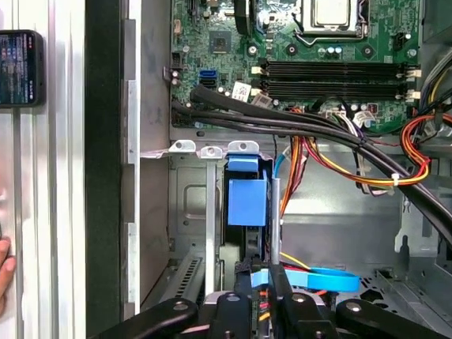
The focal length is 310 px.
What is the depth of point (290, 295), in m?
0.113
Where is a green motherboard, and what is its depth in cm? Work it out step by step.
Pixel: (208, 43)
Endpoints: (172, 32), (418, 32)
Size in the image = 418 - 172 = 246 px
Real size ≈ 24.6 cm
Depth = focal length * real size / size in the image = 310 * 24.6 / 246 = 31.0 cm
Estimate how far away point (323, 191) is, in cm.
33.3
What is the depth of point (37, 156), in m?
0.342
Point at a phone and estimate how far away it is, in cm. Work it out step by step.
Pixel: (15, 50)
Endpoints: (16, 30), (16, 107)
Size in the image = 107 - 30 = 77 px
Real size ≈ 8.0 cm
Depth = focal length * real size / size in the image = 310 * 8.0 / 77 = 32.2 cm
